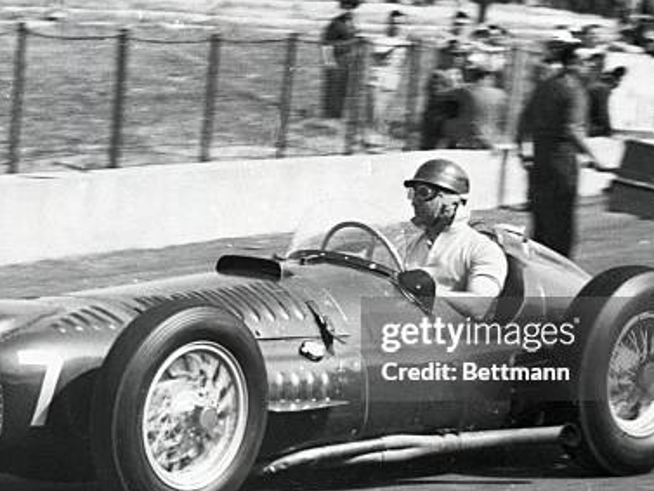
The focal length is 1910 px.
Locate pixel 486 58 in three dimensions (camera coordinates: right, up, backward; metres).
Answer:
(1.26, 1.48, -15.18)

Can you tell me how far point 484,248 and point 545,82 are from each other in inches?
186

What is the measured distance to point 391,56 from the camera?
1414 cm

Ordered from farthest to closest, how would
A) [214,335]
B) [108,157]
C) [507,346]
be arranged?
[108,157] → [507,346] → [214,335]

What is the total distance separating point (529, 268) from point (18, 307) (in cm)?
198

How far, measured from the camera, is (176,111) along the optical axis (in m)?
12.9

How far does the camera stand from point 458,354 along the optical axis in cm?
658

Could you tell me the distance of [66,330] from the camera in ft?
19.0

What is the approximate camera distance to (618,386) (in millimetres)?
6991

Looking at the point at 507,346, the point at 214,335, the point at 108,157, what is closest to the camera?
the point at 214,335

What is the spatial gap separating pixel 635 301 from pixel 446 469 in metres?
0.92

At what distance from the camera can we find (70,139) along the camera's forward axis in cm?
1258

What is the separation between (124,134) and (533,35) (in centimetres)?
473

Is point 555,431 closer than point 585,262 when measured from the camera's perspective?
Yes

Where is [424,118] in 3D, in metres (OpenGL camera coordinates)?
(0.70, 0.92, -13.89)

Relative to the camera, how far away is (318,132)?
528 inches

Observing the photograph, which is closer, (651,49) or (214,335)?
(214,335)

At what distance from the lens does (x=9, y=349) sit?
563 cm

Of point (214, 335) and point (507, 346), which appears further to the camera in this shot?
point (507, 346)

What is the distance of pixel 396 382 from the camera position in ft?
20.9

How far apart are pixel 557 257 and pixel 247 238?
213 inches

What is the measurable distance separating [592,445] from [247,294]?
1412mm

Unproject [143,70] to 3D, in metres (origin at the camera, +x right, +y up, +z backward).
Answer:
(-1.27, 1.21, -13.13)
